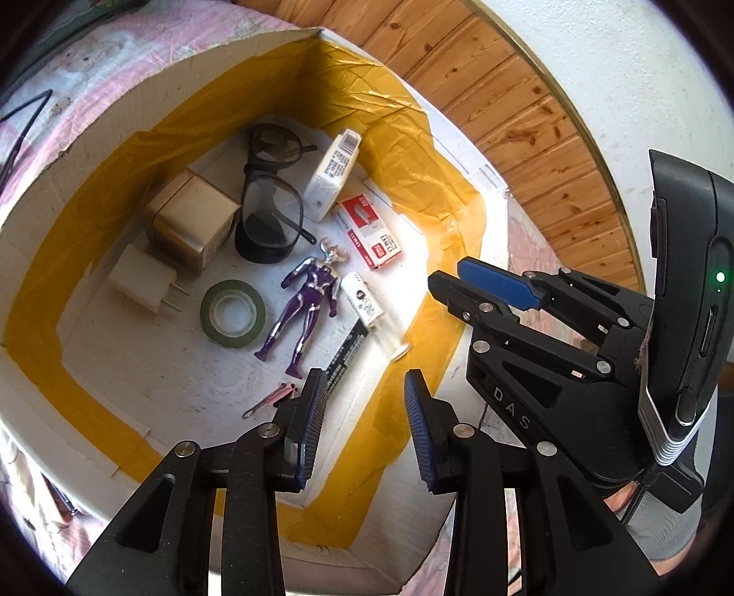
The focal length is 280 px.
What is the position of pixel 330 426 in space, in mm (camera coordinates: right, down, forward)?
(-25, 96, 209)

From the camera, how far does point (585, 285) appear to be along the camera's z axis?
12.4cm

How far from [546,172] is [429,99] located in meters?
0.271

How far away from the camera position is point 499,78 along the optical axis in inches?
12.36

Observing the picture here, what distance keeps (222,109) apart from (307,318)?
0.580 ft

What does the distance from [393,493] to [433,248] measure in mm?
226

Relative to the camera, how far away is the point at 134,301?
149 millimetres

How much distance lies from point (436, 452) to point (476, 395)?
3.04 inches

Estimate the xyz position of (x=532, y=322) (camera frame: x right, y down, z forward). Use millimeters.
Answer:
(295, 31, 430)

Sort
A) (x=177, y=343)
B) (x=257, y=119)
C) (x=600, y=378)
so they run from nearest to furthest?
(x=600, y=378) < (x=177, y=343) < (x=257, y=119)

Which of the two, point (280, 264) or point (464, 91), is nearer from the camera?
point (280, 264)

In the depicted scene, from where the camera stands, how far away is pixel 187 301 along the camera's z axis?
0.562 ft

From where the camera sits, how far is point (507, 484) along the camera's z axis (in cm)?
6.1

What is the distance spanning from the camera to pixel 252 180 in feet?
0.640

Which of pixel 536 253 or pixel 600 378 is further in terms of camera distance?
pixel 536 253

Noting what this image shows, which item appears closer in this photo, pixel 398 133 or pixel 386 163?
pixel 398 133

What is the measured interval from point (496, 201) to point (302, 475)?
9.56 inches

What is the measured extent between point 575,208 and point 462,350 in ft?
1.862

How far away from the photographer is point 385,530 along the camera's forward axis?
0.116m

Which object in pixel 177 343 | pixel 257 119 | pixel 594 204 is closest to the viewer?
pixel 177 343

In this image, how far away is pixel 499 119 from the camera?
384 millimetres

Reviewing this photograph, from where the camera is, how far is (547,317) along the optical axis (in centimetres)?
47.5

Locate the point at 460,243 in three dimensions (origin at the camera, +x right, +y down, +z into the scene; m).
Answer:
(0.087, -0.054, 0.240)
